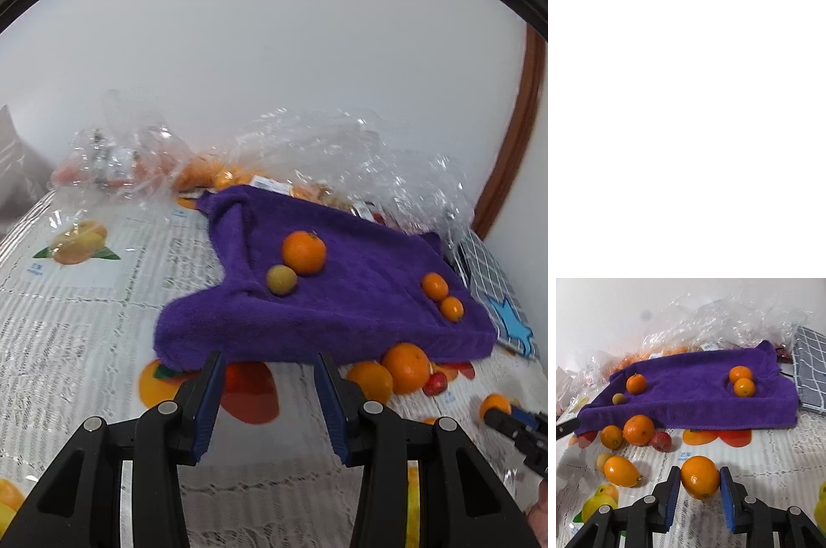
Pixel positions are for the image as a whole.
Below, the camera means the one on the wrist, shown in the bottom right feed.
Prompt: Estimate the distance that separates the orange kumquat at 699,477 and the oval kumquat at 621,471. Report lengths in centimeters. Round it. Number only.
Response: 8

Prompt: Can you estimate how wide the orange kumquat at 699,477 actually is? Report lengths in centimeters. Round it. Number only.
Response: 3

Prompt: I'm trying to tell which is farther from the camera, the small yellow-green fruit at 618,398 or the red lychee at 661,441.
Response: small yellow-green fruit

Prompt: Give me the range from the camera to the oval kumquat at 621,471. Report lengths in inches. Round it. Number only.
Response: 5

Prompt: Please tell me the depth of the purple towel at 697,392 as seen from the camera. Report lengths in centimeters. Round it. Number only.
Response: 25

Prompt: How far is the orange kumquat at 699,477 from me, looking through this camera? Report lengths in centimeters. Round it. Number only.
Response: 11

